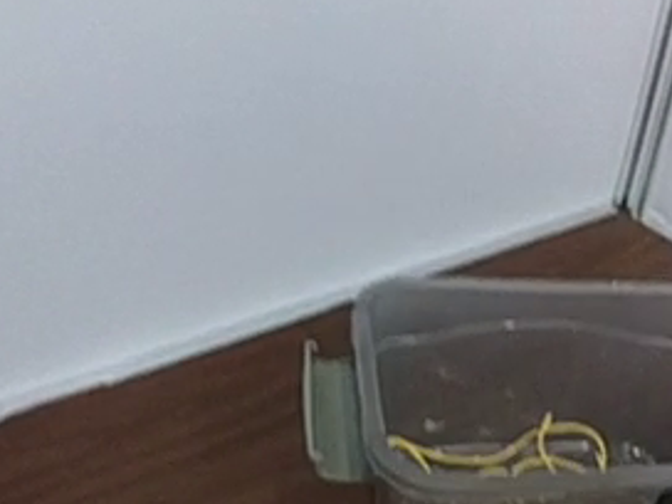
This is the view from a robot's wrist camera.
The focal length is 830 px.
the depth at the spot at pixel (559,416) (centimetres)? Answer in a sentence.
The spot at pixel (559,416) sits 54.4 centimetres from the camera.
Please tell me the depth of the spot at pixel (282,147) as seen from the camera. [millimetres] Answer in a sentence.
In this image, the depth of the spot at pixel (282,147) is roughly 638 millimetres.
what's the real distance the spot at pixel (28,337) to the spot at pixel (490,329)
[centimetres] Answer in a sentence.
The vector from the spot at pixel (28,337) to the spot at pixel (490,329) has a length of 33.1 centimetres.
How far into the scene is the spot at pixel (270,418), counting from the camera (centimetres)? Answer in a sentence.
The spot at pixel (270,418) lies at roughly 58.2 centimetres from the camera.
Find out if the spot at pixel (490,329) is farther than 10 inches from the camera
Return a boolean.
True
